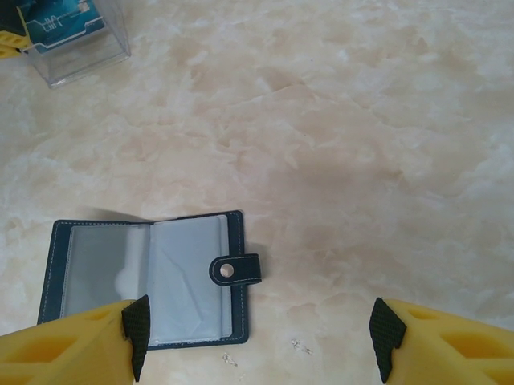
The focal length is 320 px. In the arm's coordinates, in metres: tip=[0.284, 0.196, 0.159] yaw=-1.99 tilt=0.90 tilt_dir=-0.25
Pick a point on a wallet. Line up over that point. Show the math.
Wallet: at (193, 269)
Going straight down, the gripper lands at: (301, 329)
Gap right in the picture ≈ -0.080 m
Gap up in the picture ≈ 0.044 m
Picture right, in the arm's axes = (cos(yaw), sin(yaw)) = (cos(-1.99), sin(-1.99)) = (-0.407, -0.913)
Picture up, in the arm's axes = (-sin(yaw), cos(yaw)) = (0.913, -0.407)
Move = gap right × picture right + gap up × picture up = -0.080 × (-0.407, -0.913) + 0.044 × (0.913, -0.407) = (0.073, 0.055) m
New position = tip + move = (0.284, 0.196) + (0.073, 0.055) = (0.357, 0.251) m
Distance to move = √(0.073² + 0.055²) = 0.091 m
Lined up before the move (within 0.02 m)? 0.091 ≥ 0.02, so no
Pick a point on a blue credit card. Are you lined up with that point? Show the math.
Blue credit card: at (56, 22)
Going straight down, the gripper lands at: (301, 329)
Gap right in the picture ≈ -0.263 m
Gap up in the picture ≈ 0.336 m
Picture right, in the arm's axes = (cos(yaw), sin(yaw)) = (cos(-1.99), sin(-1.99)) = (-0.407, -0.913)
Picture up, in the arm's axes = (-sin(yaw), cos(yaw)) = (0.913, -0.407)
Move = gap right × picture right + gap up × picture up = -0.263 × (-0.407, -0.913) + 0.336 × (0.913, -0.407) = (0.414, 0.103) m
New position = tip + move = (0.284, 0.196) + (0.414, 0.103) = (0.698, 0.299) m
Distance to move = √(0.414² + 0.103²) = 0.427 m
Lined up (within 0.02 m)? 0.427 ≥ 0.02, so no
